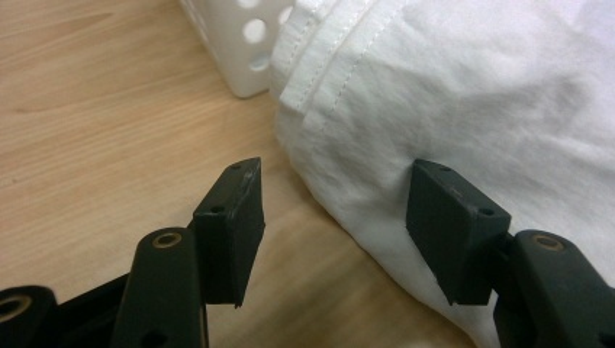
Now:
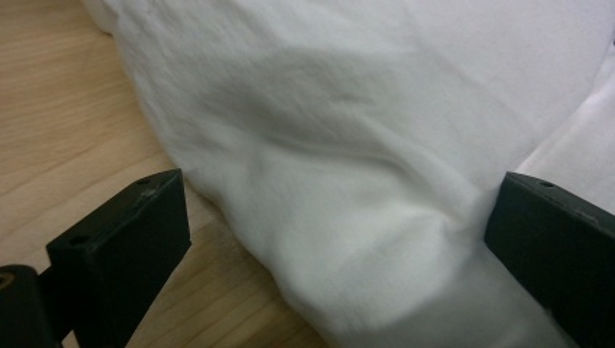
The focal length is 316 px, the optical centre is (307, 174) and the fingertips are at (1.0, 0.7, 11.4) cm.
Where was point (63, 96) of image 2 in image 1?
[209, 156]
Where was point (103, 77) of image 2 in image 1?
[241, 136]
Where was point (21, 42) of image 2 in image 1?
[172, 110]
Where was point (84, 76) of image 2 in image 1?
[225, 135]
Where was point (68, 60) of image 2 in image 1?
[210, 123]
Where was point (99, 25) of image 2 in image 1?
[234, 89]
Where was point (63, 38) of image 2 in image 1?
[203, 103]
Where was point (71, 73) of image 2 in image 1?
[214, 134]
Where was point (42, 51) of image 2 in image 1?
[189, 116]
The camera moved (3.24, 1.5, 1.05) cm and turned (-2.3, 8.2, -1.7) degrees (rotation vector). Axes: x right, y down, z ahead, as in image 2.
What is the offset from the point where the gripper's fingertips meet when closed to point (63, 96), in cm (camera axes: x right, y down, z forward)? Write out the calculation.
Same point in image 1: (209, 156)
Lens distortion: small
Without the rotation = (209, 156) rotated by (2.3, -8.2, 1.7) degrees = (157, 138)
Disparity in x = 157 - 63 = 94 px
Pixels from centre = 157 - 307 = -150 px
Depth = (focal length × move right - pixels from centre × move ahead) / disparity = (316 × 3.24 - (-150) × 1.05) / 94 = (1023.84 - (-157.5)) / 94 = 1181.34 / 94 = 12.6 cm
Right of the camera ≈ -9.9 cm
Down from the camera ≈ -3.1 cm
Offset = (right, down, depth) - fingertips = (-9.9, -3.1, 12.6) - (1.0, 0.7, 11.4) = (-10.9, -3.8, 1.2) cm
Is that point where the fingertips would close? no
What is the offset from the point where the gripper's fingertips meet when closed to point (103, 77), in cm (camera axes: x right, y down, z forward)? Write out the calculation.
Same point in image 1: (241, 136)
Lens distortion: small
Without the rotation = (241, 136) rotated by (2.3, -8.2, 1.7) degrees = (193, 118)
Disparity in x = 193 - 103 = 90 px
Pixels from centre = 193 - 307 = -114 px
Depth = (focal length × move right - pixels from centre × move ahead) / disparity = (316 × 3.24 - (-114) × 1.05) / 90 = (1023.84 - (-119.7)) / 90 = 1143.54 / 90 = 12.7 cm
Right of the camera = (x - centre x) × depth / focal length = (103 - 307) × 12.7 / 316 = -8.2 cm
Down from the camera = (y - centre y) × depth / focal length = (77 - 174) × 12.7 / 316 = -3.9 cm
Offset = (right, down, depth) - fingertips = (-8.2, -3.9, 12.7) - (1.0, 0.7, 11.4) = (-9.2, -4.6, 1.3) cm
Is that point where the fingertips would close? no
